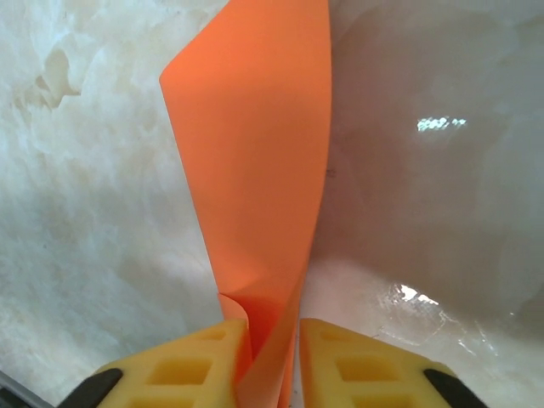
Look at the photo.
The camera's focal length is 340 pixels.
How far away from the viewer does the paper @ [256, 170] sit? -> 4.8in
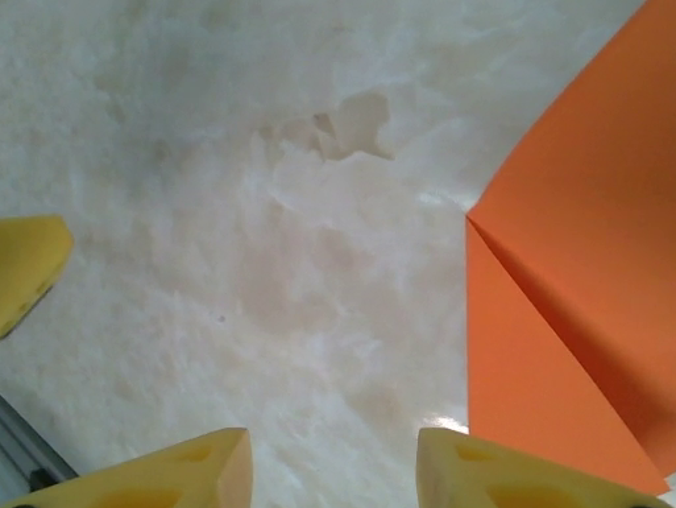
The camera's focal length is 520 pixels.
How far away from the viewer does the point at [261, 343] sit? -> 10.2in
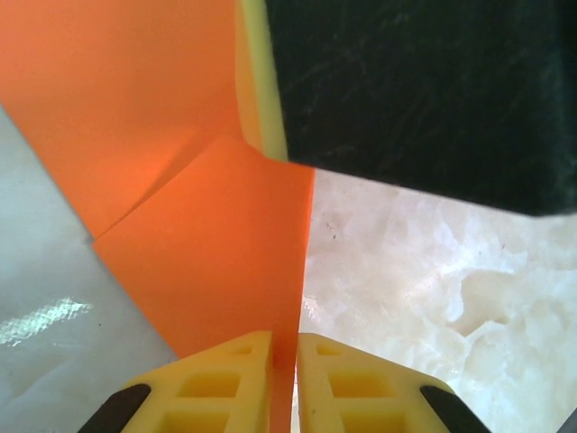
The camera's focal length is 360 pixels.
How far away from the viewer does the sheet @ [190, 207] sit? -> 4.4in
